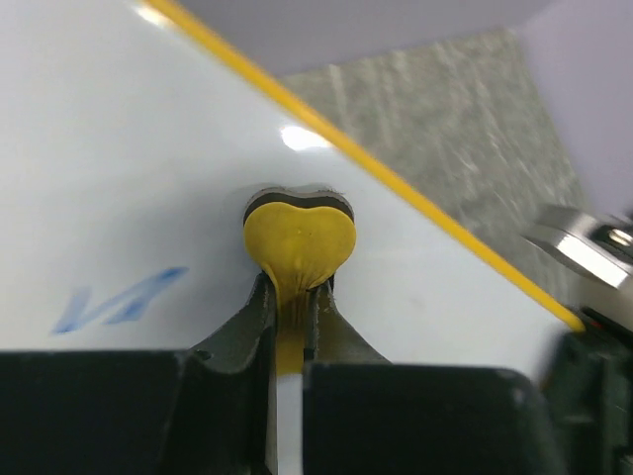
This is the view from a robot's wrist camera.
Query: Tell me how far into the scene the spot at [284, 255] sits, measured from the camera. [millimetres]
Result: ~121 mm.
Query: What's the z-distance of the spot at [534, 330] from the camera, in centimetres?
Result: ~18.3 cm.
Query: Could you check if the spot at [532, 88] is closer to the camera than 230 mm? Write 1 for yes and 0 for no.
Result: 0
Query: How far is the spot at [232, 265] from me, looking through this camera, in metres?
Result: ~0.143 m.
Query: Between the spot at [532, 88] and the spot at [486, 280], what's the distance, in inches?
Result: ~18.5 in.
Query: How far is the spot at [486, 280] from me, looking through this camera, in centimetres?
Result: ~16.8 cm.
